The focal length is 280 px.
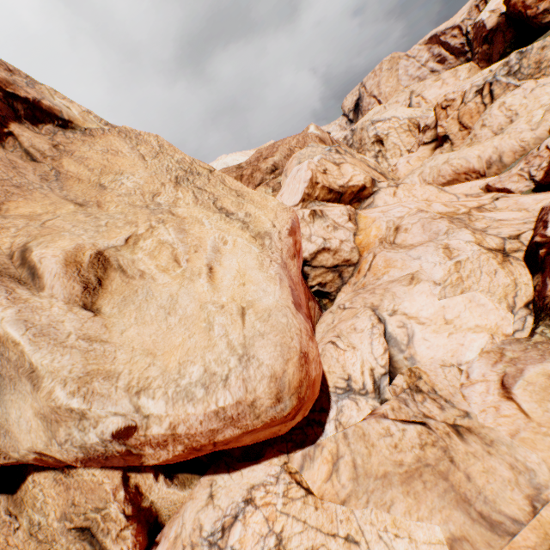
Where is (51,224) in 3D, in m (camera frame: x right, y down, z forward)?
(-5.50, -1.24, 6.78)

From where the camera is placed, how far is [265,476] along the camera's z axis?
693cm

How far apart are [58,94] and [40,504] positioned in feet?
54.4

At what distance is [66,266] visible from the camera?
18.1 ft

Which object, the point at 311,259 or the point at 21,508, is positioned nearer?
the point at 21,508

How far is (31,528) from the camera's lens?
639cm

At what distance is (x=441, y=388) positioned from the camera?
8453 millimetres

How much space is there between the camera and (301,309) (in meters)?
6.61

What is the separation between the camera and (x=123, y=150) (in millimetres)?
11328

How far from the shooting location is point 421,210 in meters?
12.5

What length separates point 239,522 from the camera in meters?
6.14

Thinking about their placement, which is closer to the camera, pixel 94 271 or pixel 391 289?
pixel 94 271

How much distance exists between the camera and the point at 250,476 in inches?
275

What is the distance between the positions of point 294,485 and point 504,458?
4.94 metres

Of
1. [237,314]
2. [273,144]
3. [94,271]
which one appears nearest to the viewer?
[237,314]

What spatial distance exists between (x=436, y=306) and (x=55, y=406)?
10.3m

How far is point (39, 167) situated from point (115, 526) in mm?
11113

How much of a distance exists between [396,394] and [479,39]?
3505 inches

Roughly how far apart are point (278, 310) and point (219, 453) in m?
5.21

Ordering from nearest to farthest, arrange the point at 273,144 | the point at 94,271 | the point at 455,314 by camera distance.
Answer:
the point at 94,271 → the point at 455,314 → the point at 273,144

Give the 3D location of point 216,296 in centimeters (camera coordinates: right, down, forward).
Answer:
(-125, 47, 591)

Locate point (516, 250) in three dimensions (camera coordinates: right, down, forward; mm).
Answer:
(8694, -880, 9883)

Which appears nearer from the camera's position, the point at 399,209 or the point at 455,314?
the point at 455,314
